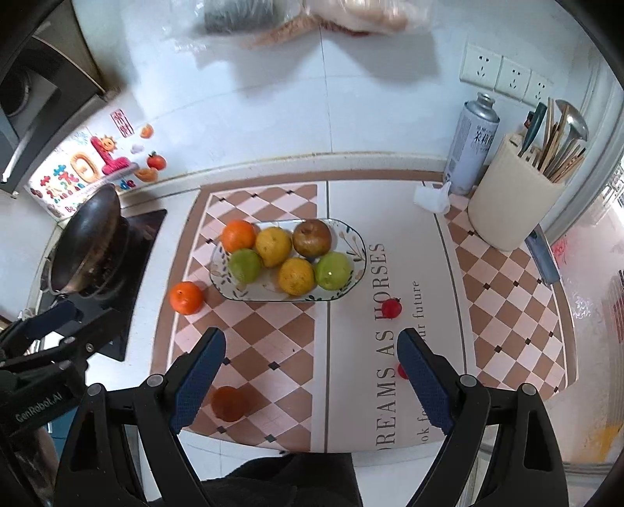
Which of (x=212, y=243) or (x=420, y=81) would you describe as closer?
(x=420, y=81)

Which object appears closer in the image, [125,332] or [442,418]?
[442,418]

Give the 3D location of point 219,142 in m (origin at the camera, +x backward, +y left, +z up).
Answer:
(-0.471, 0.206, 0.278)

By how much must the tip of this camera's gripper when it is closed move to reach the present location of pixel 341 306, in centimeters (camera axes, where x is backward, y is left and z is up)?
(-25.6, -5.0, -3.0)

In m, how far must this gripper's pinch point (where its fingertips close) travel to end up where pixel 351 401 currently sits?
0.253

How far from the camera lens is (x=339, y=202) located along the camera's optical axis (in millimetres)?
488

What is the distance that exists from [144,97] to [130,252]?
0.386 meters

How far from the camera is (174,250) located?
0.484m

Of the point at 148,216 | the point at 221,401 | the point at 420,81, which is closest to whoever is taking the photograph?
the point at 221,401

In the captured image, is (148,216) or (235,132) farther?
(148,216)

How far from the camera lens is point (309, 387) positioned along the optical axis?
0.329 meters

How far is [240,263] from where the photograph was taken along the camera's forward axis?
37.9cm

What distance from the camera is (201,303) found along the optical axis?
1.306 ft

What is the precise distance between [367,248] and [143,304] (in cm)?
48.2

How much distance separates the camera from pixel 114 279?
0.434 m

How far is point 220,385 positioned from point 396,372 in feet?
0.920

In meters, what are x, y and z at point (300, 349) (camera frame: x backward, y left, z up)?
(-0.359, 0.014, -0.131)

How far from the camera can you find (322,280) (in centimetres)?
35.7

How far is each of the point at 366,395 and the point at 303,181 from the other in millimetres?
452

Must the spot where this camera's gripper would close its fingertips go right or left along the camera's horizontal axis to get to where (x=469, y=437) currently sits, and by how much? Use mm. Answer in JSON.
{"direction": "right", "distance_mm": 45}

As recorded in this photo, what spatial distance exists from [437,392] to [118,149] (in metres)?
0.743

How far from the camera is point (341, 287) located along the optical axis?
0.364 meters

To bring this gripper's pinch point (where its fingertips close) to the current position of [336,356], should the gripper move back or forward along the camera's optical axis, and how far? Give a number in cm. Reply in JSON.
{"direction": "forward", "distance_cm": 21.8}

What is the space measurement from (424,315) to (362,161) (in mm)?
360

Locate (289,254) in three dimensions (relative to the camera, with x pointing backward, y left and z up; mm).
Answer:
(-405, 35, 18)

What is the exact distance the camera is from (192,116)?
15.59 inches

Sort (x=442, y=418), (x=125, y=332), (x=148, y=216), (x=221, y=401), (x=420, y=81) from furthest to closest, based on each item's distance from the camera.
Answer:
1. (x=148, y=216)
2. (x=125, y=332)
3. (x=420, y=81)
4. (x=221, y=401)
5. (x=442, y=418)
